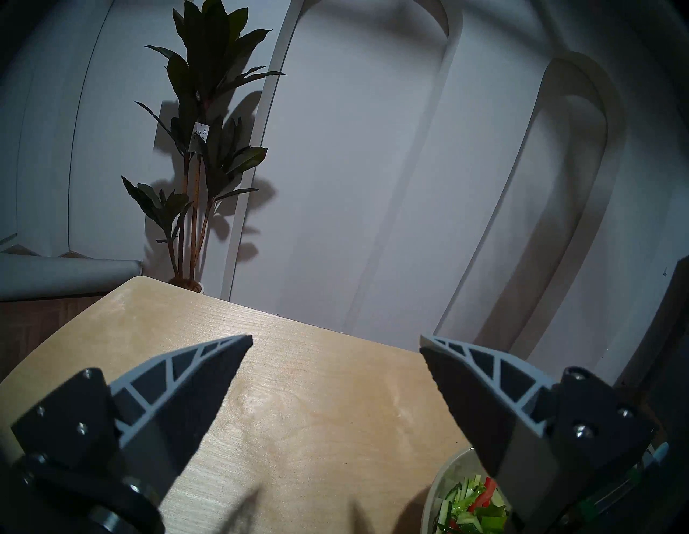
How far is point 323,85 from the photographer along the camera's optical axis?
4.208 ft

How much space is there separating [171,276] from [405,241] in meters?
1.348

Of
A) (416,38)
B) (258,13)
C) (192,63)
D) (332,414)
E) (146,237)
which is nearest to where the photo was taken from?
(332,414)

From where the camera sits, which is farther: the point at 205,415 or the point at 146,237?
the point at 146,237

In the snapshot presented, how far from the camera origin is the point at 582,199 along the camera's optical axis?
4.913 ft

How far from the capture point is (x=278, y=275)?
1.643 metres

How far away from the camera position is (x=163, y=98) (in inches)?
45.40

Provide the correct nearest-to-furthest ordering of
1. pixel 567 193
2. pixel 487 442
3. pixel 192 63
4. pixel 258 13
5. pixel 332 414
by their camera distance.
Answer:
1. pixel 487 442
2. pixel 332 414
3. pixel 192 63
4. pixel 258 13
5. pixel 567 193

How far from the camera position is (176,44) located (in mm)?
1141

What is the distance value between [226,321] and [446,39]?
5.528 ft

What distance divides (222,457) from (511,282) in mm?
1948

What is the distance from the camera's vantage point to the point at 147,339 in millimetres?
321

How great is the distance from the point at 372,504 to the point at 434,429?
147 millimetres

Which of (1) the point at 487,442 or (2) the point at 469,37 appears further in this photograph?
(2) the point at 469,37

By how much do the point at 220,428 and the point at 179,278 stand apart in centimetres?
128.0

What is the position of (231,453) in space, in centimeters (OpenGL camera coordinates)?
(-10.8, -18.7, -23.4)

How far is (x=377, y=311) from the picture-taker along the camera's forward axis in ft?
5.237

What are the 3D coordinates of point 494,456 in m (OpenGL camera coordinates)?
(0.047, -0.058, -0.068)

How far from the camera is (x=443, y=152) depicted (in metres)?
1.242

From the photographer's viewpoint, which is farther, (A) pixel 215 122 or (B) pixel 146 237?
(B) pixel 146 237

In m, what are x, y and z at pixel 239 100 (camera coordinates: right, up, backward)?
(-0.463, 0.761, -1.125)

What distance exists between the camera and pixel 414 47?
1211mm

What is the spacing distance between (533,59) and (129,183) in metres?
2.034
